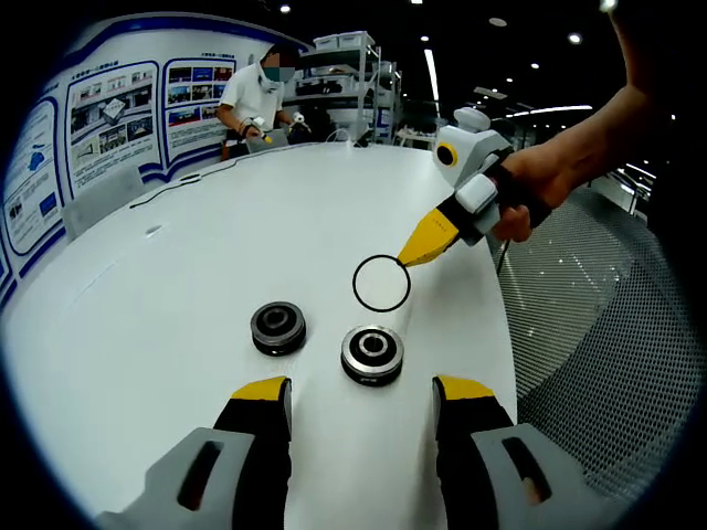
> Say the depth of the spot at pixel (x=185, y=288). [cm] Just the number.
21.1
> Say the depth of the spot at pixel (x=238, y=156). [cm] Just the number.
126.9
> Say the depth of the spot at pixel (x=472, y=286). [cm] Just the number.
23.5
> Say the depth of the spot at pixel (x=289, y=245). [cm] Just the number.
29.0
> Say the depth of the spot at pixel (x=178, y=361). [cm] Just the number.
14.0
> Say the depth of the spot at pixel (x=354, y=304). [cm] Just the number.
21.0
